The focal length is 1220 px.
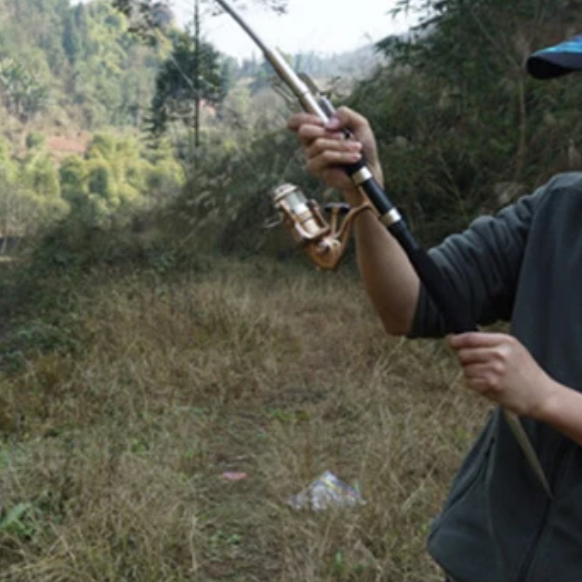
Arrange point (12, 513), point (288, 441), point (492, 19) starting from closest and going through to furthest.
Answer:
point (12, 513) < point (288, 441) < point (492, 19)

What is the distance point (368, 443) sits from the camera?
208 inches

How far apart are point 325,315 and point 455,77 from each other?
3.36m

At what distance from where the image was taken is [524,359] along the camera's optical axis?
137 centimetres

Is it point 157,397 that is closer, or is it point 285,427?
point 285,427

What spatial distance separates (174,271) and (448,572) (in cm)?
1240

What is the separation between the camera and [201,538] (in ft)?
14.7

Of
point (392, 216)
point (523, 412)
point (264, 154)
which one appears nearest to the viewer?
point (523, 412)

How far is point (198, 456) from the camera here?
5869 mm

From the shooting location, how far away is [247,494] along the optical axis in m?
5.28

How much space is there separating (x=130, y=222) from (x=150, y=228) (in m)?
0.72

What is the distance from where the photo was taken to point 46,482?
16.3 feet

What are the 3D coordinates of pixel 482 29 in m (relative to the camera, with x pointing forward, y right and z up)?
(11.76, 1.77, 2.43)

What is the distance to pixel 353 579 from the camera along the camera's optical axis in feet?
13.1

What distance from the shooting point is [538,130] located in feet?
35.8

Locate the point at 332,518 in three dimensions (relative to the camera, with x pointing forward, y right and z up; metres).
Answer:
(4.40, 0.15, -0.82)

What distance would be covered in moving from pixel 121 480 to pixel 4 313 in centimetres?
1380

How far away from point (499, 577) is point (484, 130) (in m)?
10.3

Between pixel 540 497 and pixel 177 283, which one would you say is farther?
pixel 177 283

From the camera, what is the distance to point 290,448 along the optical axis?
557 cm

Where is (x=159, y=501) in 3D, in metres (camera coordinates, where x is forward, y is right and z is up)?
(4.62, -0.51, -0.81)

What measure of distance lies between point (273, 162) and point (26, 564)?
12509mm

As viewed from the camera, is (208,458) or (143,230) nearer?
(208,458)
